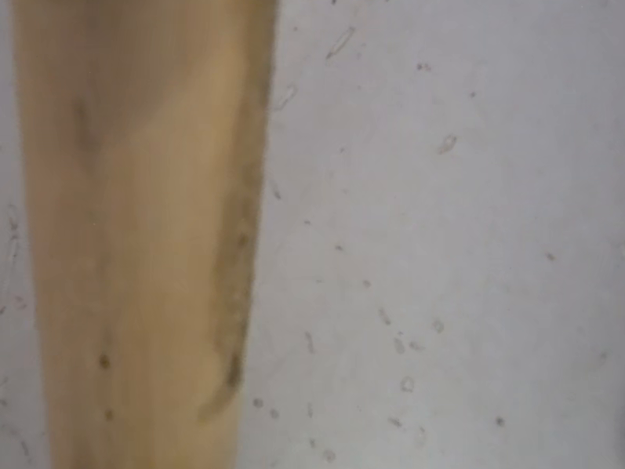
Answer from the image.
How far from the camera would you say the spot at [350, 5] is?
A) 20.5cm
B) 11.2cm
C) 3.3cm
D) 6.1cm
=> B)
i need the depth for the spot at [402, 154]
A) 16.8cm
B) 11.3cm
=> B)
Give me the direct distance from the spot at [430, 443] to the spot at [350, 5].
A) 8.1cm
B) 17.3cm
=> A)
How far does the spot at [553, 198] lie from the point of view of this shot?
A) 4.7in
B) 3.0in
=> A)
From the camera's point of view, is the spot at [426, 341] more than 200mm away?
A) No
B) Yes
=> A)
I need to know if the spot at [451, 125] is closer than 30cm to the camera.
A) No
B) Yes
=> B)
